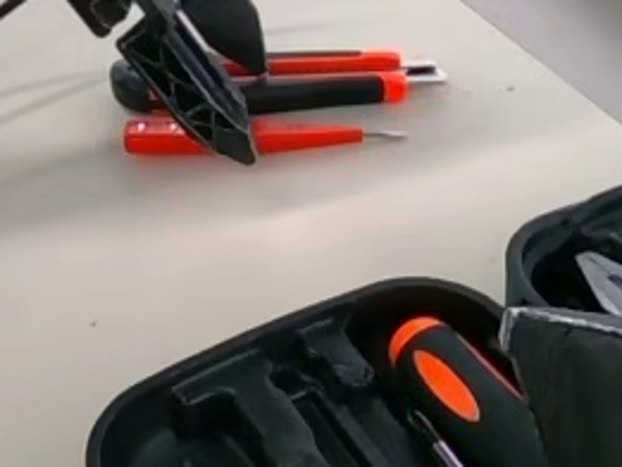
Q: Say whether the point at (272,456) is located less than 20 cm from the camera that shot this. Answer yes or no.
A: no
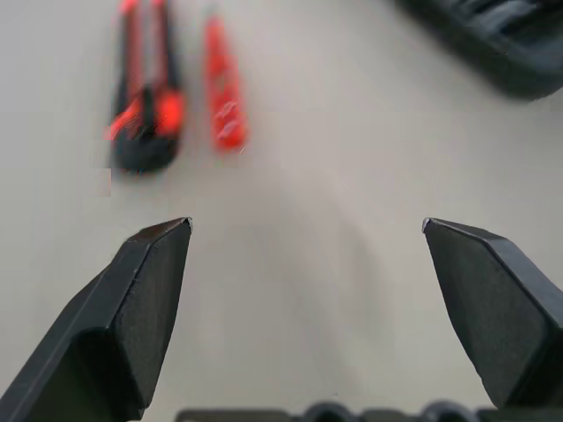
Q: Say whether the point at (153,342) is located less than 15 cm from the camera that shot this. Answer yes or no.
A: yes
